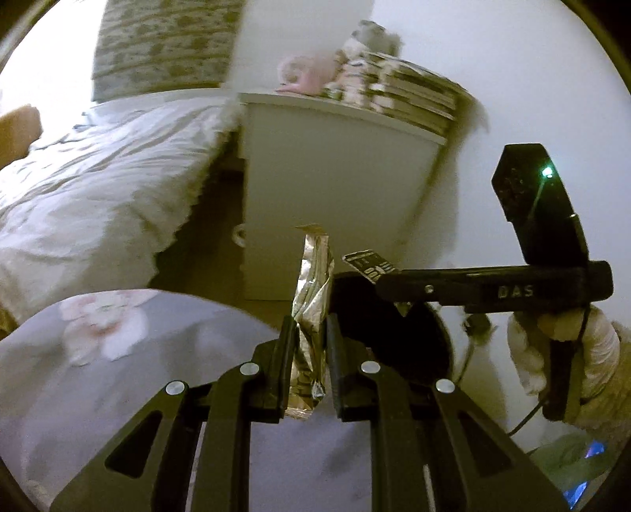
### The shiny wrapper at pixel column 311, row 299 or pixel column 234, row 336, farther from camera? Tell me briefly.
Pixel column 234, row 336, it's more distant.

### Let me know the depth of pixel column 438, row 254. Tell me briefly.
The depth is 684 mm.

### Estimate depth: pixel column 474, row 232. Tell me briefly.
Roughly 543 mm.

### What distance separates pixel column 133, row 314 from the camera? Tell me briefly.
Maybe 213 mm.

